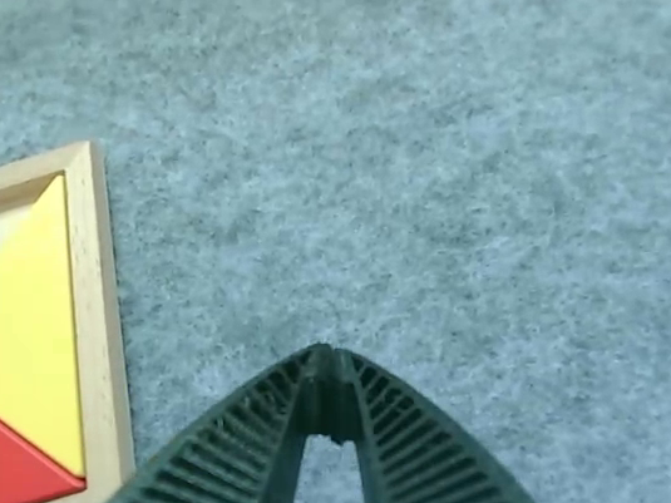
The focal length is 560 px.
Query: Between the surface at (137, 228) and the surface at (45, 391), which is nearer the lens?
Result: the surface at (45, 391)
Query: Between the surface at (669, 245) and the surface at (92, 112), which is nearer the lens?
Result: the surface at (669, 245)
Query: Say the depth of the surface at (634, 356).
Result: about 14.2 centimetres
Query: Where along the depth axis is the surface at (306, 315), counting from the camera?
Result: about 16.3 centimetres
Query: Could you check if the surface at (97, 454) is closer to the camera than 6.2 centimetres? Yes or no?
Result: no
Query: Estimate, in the real 3D scene, the distance from the surface at (97, 454) to the surface at (92, 112).
Result: about 11.9 centimetres
